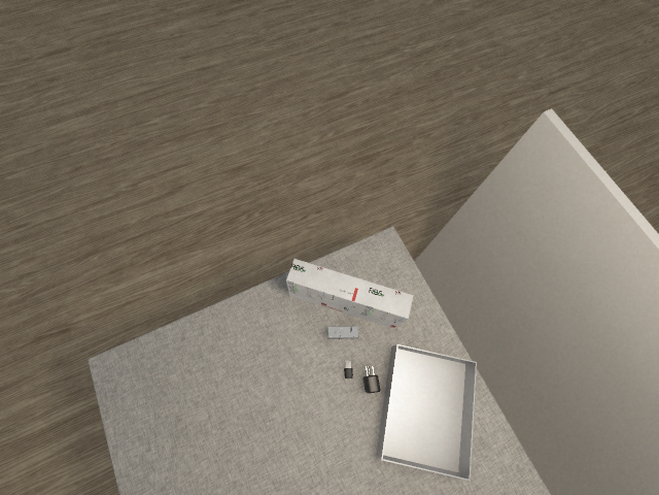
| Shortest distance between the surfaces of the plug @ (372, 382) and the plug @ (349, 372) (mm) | 21 |
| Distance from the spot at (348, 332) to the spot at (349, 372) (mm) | 78 |
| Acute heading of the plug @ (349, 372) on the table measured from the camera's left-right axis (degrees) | 88 |
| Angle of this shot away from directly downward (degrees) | 21 |
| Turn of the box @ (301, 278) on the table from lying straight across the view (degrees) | 17 |
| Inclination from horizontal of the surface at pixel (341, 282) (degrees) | 0 |
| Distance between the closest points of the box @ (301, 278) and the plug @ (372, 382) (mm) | 88 |
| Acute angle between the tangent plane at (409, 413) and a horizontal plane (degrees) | 0 |
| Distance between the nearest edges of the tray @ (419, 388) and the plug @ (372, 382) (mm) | 16 |
